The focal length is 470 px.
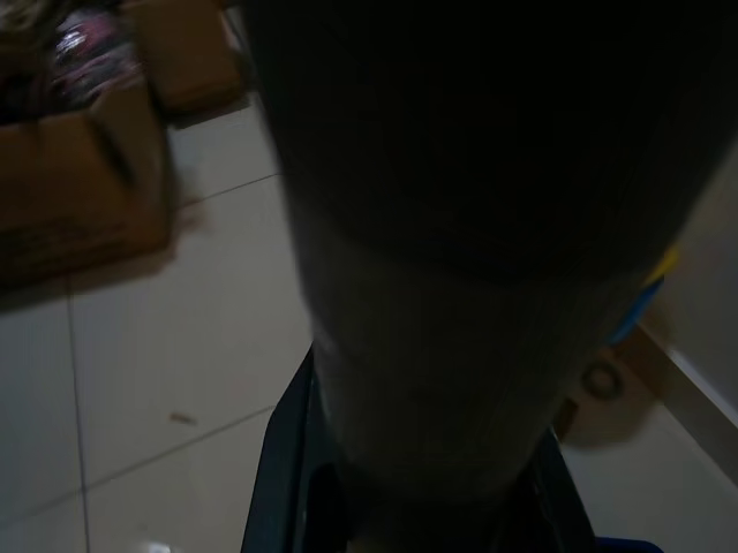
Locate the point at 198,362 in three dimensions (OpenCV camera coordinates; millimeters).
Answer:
(-314, 158, 844)

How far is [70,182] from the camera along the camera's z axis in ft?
2.672

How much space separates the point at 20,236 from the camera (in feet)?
2.815

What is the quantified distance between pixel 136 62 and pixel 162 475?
732 mm

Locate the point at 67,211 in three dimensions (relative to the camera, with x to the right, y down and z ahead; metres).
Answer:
(-0.557, -0.116, 0.846)

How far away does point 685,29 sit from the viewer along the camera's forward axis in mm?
35

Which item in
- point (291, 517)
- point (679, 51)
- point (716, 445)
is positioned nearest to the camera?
point (679, 51)

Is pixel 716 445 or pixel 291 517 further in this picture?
pixel 716 445

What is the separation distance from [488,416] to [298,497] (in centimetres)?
2.8

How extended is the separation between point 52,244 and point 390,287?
41.26 inches

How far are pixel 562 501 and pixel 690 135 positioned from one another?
0.049 metres

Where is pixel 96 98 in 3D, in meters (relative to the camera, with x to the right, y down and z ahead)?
(-0.483, -0.308, 0.810)

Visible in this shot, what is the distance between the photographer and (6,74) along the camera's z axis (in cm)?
79.2

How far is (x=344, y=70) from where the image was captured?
0.039 m

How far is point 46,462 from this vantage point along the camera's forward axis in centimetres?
76.2

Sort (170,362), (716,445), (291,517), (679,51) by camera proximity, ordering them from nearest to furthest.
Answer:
(679,51) → (291,517) → (716,445) → (170,362)

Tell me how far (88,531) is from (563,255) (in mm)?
887

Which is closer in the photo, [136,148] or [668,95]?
[668,95]

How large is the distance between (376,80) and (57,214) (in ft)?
3.269

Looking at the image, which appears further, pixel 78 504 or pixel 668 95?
pixel 78 504

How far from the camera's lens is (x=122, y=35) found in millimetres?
873

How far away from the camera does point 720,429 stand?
0.671 metres

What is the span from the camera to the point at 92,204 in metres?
0.851
